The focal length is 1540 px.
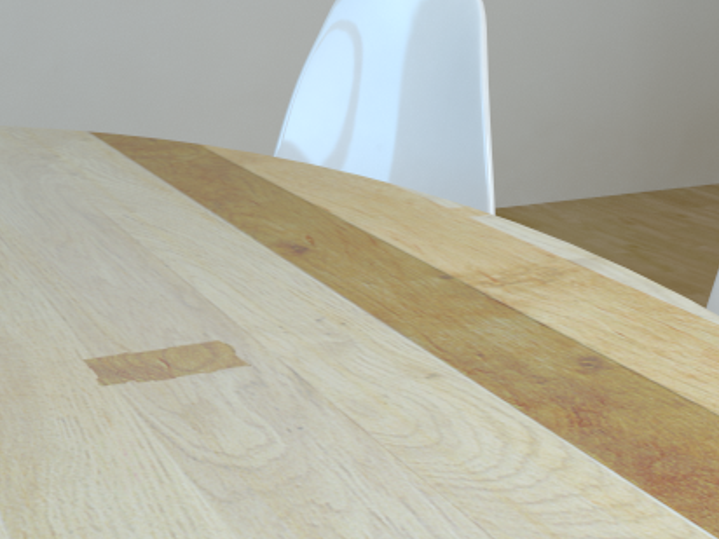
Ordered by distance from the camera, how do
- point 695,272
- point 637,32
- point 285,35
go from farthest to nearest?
point 637,32
point 285,35
point 695,272

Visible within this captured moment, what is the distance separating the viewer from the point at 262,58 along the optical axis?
465 cm

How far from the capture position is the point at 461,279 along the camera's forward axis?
3.89ft

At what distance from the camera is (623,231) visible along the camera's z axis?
4.64 metres

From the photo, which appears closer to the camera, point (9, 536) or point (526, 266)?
point (9, 536)

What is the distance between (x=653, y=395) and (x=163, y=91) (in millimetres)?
3791

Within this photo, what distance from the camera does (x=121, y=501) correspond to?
79 centimetres

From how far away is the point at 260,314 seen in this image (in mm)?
1111

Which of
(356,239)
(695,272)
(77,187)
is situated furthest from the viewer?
(695,272)

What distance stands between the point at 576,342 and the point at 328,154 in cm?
133

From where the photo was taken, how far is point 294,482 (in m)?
0.80

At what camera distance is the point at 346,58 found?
2299 mm

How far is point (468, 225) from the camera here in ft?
4.51

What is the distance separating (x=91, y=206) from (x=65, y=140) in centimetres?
43

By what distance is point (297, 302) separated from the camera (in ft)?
3.74

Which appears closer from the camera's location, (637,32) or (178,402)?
(178,402)

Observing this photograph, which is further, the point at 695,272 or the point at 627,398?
the point at 695,272

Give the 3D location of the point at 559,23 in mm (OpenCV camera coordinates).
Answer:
(648, -802, 4976)

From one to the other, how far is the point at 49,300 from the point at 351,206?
38 cm

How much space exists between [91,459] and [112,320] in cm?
28

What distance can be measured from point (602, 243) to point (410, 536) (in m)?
3.83

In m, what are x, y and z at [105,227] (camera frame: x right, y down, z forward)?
(-0.22, -0.04, 1.42)

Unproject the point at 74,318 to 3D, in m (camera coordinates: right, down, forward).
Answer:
(-0.20, 0.03, 1.12)
